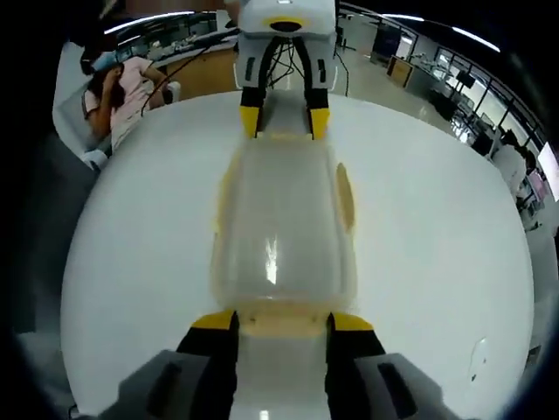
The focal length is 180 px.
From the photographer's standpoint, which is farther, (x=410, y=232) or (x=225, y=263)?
(x=410, y=232)

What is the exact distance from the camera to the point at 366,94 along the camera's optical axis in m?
1.776

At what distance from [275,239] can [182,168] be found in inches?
5.56

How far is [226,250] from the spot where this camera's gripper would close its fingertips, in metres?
0.064

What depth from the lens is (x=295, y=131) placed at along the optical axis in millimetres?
214

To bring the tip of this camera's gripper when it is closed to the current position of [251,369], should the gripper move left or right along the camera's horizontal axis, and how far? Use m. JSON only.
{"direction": "left", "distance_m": 0.032}

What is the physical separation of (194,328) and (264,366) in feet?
0.206

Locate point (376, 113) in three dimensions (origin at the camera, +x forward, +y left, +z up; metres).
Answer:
(0.264, -0.179, 0.209)

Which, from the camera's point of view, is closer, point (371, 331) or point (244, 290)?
point (371, 331)

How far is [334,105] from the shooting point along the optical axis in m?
0.260

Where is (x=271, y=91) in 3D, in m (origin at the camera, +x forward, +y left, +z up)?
(0.279, 0.017, 0.250)

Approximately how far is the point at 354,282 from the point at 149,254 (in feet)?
0.595

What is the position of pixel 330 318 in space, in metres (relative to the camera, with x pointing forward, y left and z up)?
(0.096, -0.030, -0.055)

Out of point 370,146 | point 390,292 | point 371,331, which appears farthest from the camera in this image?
point 370,146

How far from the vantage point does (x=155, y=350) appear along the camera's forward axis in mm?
100

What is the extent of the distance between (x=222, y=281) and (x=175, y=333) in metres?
0.063

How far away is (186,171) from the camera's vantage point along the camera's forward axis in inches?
7.15

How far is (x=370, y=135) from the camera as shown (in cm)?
22.4

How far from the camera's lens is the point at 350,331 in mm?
80

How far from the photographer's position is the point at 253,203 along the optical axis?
15.0 centimetres

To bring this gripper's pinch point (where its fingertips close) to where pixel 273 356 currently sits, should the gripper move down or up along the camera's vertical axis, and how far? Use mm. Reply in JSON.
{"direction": "down", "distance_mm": 39}

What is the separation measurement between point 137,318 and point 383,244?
23.4cm

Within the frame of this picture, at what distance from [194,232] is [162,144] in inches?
6.57

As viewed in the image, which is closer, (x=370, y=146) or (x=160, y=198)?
(x=160, y=198)

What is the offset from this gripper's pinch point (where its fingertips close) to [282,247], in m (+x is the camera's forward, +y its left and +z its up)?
(0.006, 0.010, 0.039)

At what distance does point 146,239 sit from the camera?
14.5 centimetres

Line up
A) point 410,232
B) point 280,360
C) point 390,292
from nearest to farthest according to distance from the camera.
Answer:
point 280,360, point 390,292, point 410,232
